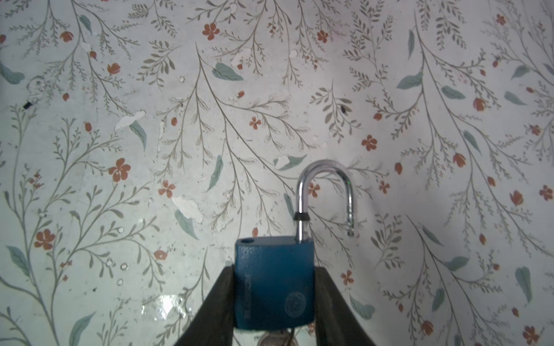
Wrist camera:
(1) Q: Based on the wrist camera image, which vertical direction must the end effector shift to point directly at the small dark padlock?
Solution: up
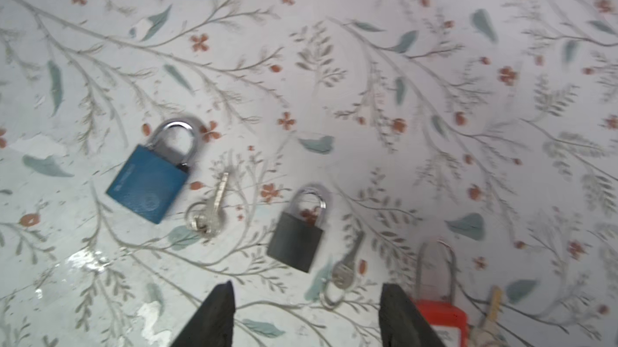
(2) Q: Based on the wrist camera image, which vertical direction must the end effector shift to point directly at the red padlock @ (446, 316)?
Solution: down
